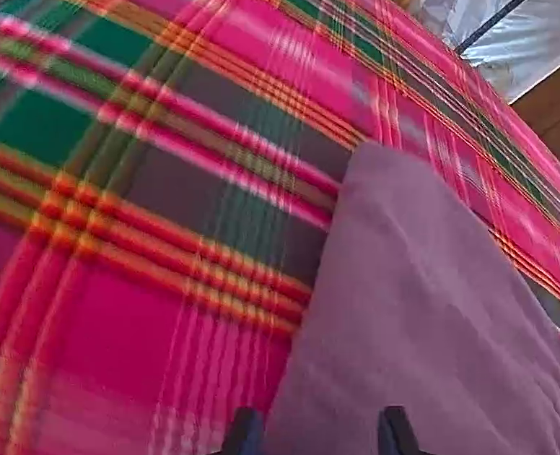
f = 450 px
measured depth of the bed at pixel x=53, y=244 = 12.9 cm
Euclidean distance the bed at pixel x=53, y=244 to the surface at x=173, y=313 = 4.6 cm
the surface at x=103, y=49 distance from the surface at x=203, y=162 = 8.0 cm
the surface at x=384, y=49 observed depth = 40.4 cm
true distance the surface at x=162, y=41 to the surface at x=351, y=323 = 17.1 cm
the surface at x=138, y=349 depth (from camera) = 12.7 cm
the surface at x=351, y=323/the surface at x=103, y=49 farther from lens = the surface at x=103, y=49
